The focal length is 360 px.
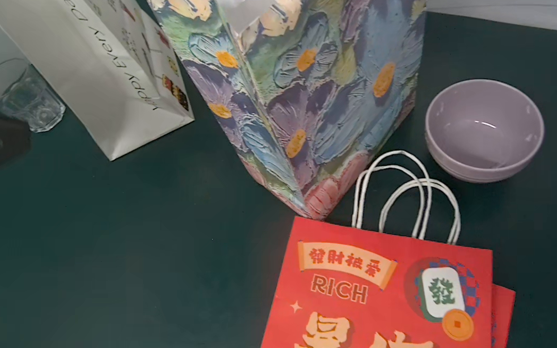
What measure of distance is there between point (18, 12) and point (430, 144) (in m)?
0.464

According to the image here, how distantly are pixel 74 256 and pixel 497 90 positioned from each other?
56.8cm

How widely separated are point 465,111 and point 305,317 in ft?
0.960

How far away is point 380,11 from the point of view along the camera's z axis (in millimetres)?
298

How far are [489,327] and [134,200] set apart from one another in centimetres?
45.6

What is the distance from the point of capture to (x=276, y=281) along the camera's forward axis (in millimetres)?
416

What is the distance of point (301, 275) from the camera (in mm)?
398

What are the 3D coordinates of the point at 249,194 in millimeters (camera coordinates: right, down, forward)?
(-36, 25, 481)

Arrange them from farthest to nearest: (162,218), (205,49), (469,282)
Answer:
1. (162,218)
2. (469,282)
3. (205,49)

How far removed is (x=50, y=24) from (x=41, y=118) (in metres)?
0.264

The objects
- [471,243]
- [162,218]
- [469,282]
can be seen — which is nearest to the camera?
[469,282]

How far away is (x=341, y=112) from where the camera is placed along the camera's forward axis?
34.1 cm

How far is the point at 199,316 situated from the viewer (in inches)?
16.37

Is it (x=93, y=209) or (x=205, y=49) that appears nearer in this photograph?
(x=205, y=49)

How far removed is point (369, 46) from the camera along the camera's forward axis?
0.314 meters

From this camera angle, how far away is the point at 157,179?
1.732 ft

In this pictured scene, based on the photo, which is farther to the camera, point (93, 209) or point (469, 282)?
point (93, 209)

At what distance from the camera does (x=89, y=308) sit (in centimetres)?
45.2

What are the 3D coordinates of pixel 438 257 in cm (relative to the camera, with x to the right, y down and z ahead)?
(16.9, 8.2, 37.0)

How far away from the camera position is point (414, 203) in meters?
0.423

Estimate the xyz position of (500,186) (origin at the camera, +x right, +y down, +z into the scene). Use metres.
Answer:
(0.259, 0.014, 0.407)

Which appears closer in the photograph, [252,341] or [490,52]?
[252,341]

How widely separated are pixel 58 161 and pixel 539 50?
0.737 metres
